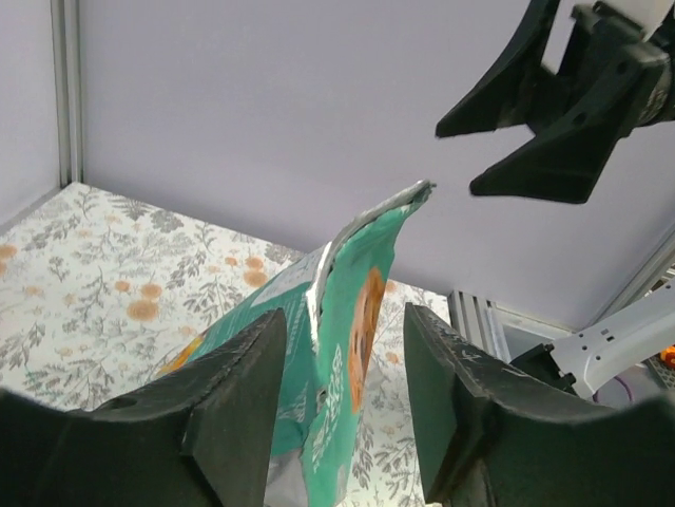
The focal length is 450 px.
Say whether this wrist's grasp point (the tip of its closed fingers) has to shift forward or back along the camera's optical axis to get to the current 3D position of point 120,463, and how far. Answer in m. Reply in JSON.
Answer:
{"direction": "back", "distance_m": 0.100}

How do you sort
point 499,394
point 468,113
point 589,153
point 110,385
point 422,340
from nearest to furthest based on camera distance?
point 499,394 → point 422,340 → point 589,153 → point 468,113 → point 110,385

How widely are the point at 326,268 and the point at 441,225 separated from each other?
62.5cm

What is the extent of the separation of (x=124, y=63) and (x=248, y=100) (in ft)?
0.645

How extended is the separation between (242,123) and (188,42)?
0.451 ft

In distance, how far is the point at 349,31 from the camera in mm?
656

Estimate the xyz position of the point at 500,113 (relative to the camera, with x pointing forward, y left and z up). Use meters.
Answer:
(0.355, -0.129, 0.110)

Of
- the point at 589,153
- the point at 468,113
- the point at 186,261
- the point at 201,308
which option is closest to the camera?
the point at 589,153

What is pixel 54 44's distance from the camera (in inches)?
26.81

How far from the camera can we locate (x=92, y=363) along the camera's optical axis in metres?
0.536

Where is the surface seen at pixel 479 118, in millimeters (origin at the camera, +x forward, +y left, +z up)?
(355, -112, 106)

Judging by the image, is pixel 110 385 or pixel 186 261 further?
pixel 186 261

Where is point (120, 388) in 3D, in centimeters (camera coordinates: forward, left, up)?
(52.2, 24.8, -15.4)

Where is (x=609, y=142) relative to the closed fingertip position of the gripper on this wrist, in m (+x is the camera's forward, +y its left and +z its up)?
(0.126, -0.167, 0.089)

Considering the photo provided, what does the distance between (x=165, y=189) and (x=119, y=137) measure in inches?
4.36

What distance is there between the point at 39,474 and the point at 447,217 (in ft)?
2.619

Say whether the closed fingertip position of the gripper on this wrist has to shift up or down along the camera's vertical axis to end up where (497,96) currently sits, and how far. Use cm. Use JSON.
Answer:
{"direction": "up", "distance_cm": 14.1}

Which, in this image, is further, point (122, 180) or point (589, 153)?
point (122, 180)

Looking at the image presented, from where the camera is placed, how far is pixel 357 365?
1.007ft

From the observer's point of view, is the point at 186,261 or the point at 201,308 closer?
the point at 201,308

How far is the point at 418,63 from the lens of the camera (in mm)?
669

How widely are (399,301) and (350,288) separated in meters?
0.546

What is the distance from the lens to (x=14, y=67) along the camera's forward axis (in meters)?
0.620

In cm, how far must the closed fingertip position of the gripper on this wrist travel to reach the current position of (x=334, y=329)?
8.5

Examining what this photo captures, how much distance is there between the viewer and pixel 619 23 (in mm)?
267

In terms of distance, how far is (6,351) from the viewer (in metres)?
0.519

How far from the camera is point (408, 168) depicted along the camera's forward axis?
75.8 cm
